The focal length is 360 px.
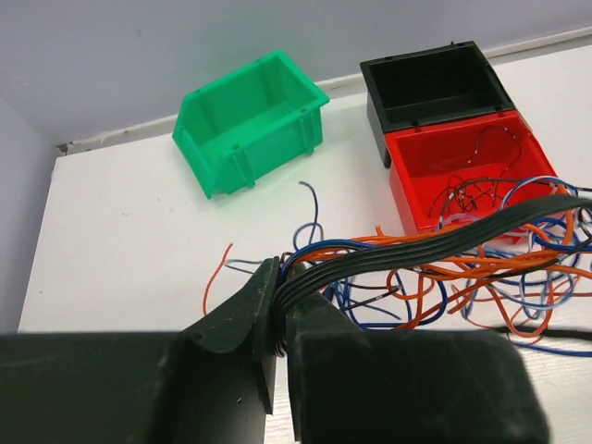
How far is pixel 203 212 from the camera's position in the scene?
0.46 meters

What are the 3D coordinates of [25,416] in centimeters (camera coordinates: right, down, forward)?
(-2.2, 1.5, 2.9)

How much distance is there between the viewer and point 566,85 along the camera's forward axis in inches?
18.95

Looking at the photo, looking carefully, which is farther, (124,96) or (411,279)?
(124,96)

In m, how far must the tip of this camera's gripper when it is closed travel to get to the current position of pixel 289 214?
0.29

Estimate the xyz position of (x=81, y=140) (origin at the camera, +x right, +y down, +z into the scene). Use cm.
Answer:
(-34.9, -14.0, 57.6)

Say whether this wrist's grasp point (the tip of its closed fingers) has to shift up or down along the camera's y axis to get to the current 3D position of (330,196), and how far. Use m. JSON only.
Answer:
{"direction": "up", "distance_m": 0.054}

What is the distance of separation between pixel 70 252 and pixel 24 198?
11.7 centimetres

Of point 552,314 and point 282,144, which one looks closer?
point 552,314

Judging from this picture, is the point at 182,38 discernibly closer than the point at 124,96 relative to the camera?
Yes

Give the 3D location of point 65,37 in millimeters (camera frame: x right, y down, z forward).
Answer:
(-286, -232, 438)

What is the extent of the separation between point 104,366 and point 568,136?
1.819 feet

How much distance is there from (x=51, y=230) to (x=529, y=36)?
29.10 inches

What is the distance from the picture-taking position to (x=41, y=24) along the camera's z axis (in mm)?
423

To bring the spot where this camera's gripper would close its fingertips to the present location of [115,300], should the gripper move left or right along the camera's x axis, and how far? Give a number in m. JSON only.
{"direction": "left", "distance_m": 0.207}

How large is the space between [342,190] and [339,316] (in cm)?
37.1

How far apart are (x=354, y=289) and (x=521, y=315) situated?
0.16 meters

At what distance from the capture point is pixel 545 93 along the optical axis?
48.0cm

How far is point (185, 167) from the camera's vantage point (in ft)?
1.64

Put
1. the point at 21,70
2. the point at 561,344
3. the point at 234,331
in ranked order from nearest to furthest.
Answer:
1. the point at 234,331
2. the point at 561,344
3. the point at 21,70

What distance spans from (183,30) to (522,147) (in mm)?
431

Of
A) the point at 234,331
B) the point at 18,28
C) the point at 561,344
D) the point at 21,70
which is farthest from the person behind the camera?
the point at 21,70

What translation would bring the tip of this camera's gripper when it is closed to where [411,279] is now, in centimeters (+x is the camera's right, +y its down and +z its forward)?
(12.5, 4.0, 23.4)

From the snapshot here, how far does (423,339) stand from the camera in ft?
0.11

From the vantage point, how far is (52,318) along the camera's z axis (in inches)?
16.38

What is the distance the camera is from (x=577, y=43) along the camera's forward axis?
52.3 cm

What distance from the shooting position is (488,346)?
3.3cm
